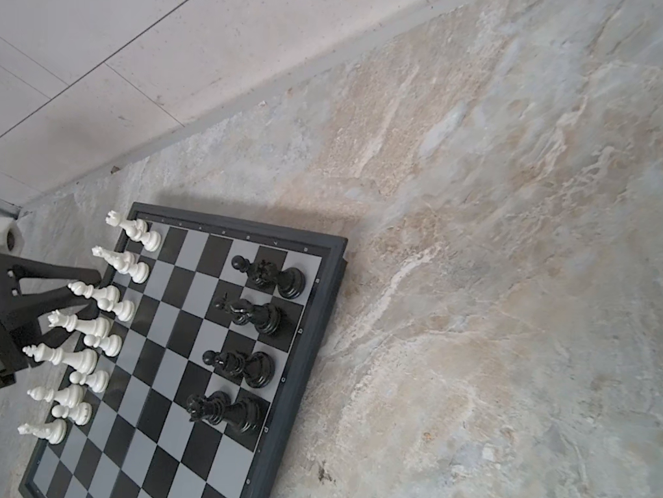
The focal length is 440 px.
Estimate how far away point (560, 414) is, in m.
0.189
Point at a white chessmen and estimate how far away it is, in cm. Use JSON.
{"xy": [123, 261], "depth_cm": 36.2}
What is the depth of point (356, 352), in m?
0.256
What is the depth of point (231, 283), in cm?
30.1
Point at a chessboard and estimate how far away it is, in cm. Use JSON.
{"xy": [144, 470], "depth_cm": 29.9}
